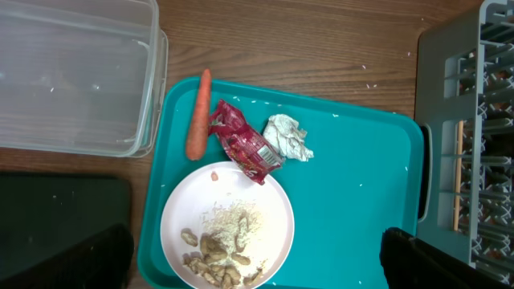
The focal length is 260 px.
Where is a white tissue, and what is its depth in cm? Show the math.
Position in the image: (284, 136)
Endpoints: (269, 118), (309, 157)
Apparent size = sqrt((309 - 269)^2 + (157 - 118)^2) = 56 px
Real size: about 7.8 cm
Depth = focal length * real size / apparent size = 260 * 7.8 / 56 = 36.2 cm
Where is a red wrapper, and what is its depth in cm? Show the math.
Position in the image: (249, 148)
Endpoints: (214, 111), (269, 172)
Apparent size = sqrt((269 - 214)^2 + (172 - 111)^2) = 82 px
Real size: about 11.6 cm
Depth = focal length * real size / apparent size = 260 * 11.6 / 82 = 36.8 cm
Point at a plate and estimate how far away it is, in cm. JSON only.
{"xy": [201, 193], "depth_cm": 37.5}
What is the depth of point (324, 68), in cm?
42.1
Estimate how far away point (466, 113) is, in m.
0.355
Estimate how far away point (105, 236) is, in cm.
8.0
